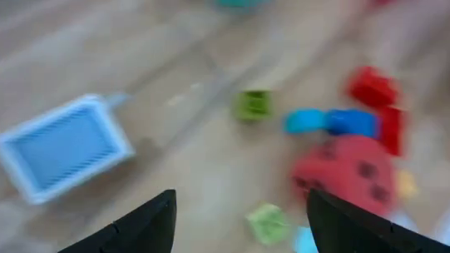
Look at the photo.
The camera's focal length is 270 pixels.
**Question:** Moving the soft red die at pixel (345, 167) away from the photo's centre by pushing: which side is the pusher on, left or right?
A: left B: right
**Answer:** A

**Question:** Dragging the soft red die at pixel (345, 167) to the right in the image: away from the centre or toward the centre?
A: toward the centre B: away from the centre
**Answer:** B

